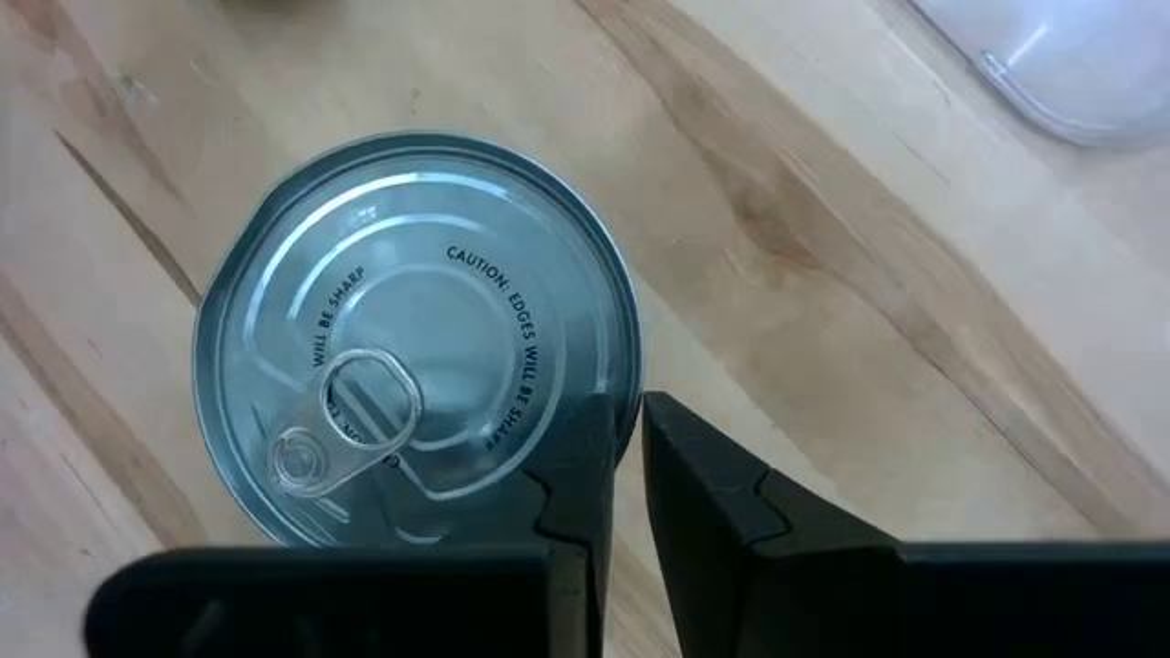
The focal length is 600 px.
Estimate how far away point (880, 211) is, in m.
0.140
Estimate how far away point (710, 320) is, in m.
0.141
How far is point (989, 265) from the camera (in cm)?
13.7
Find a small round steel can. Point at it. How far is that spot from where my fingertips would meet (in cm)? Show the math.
Where the fingertips would meet: pixel (640, 426), depth ≈ 10.9 cm
Small round steel can: pixel (415, 326), depth ≈ 12.4 cm
Forward = object depth - fingertip depth = 12.4 - 10.9 = 1.5 cm
Right of the fingertips ≈ -4.5 cm
Down from the fingertips ≈ -1.8 cm
Distance = √(forward² + right² + down²) = √(1.5² + (-4.5)² + (-1.8)²) = 5.1 cm
